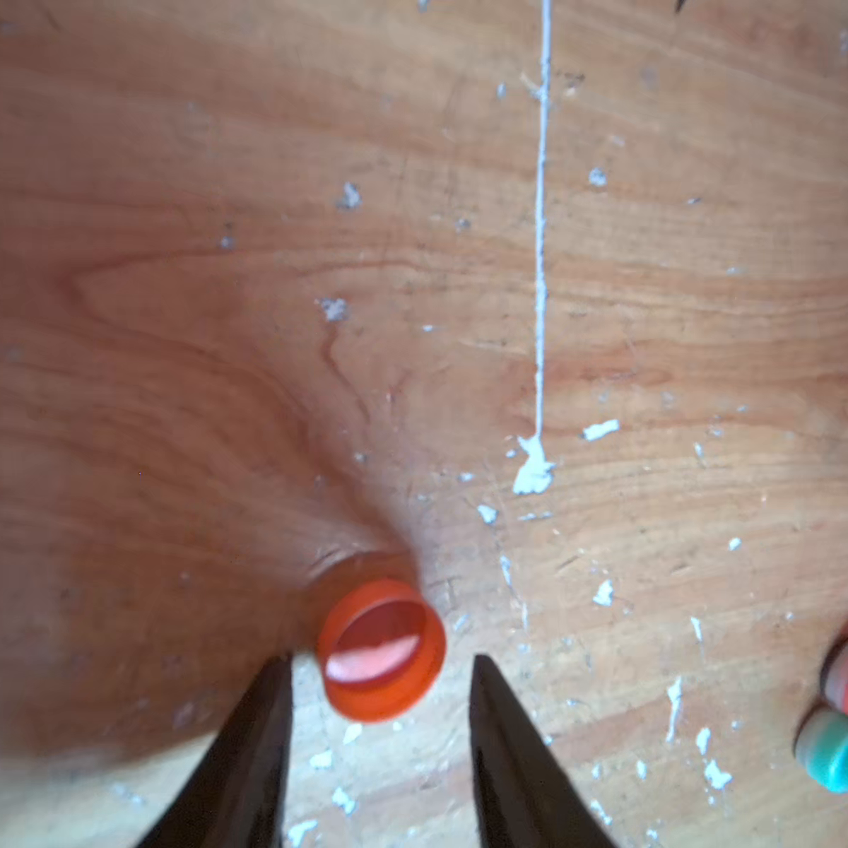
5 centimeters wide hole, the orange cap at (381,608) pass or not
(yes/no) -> yes
